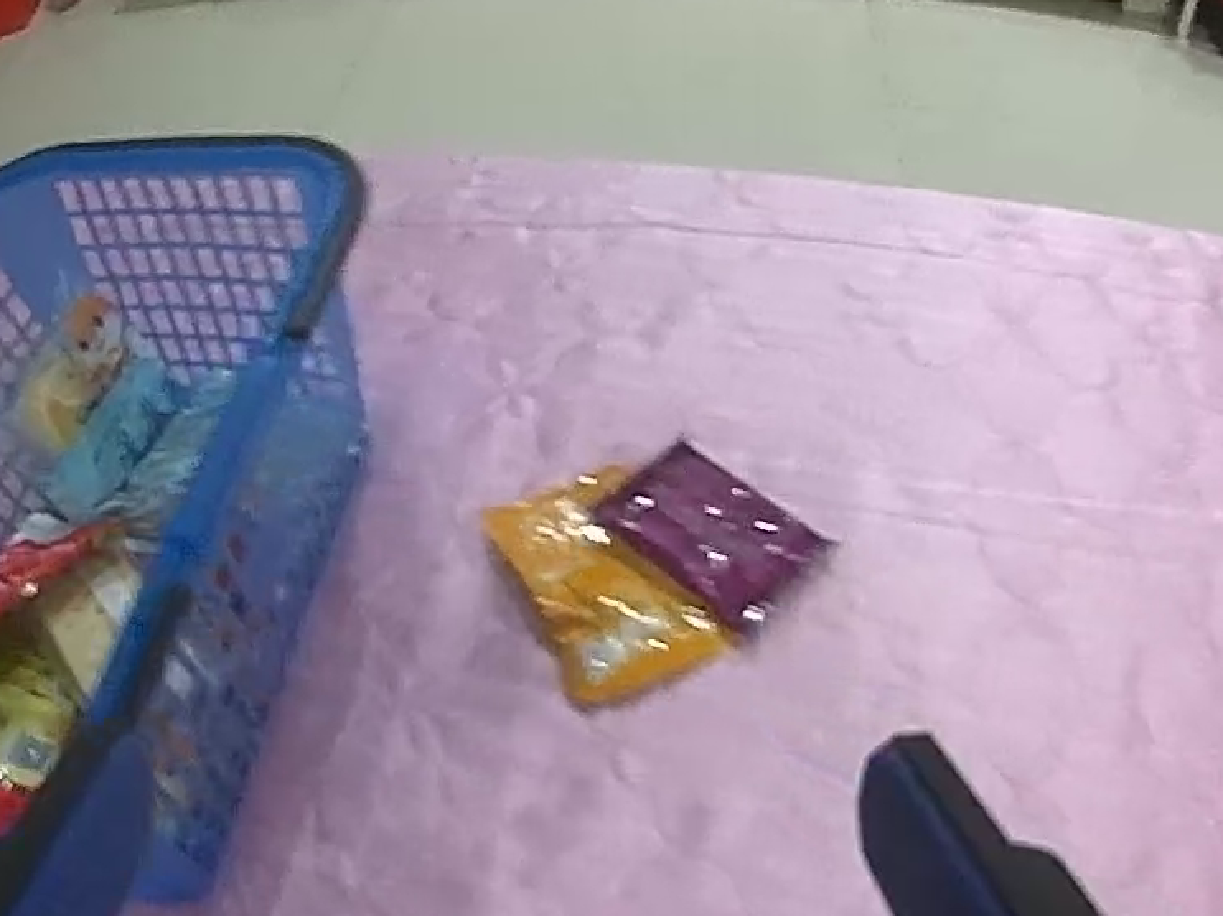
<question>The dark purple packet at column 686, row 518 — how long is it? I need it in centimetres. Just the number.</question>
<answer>6.7</answer>
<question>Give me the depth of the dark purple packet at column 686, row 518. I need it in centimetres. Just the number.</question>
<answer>35.0</answer>
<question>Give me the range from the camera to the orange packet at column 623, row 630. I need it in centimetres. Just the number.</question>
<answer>33.0</answer>
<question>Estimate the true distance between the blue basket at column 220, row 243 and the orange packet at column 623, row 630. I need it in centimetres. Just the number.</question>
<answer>20.0</answer>
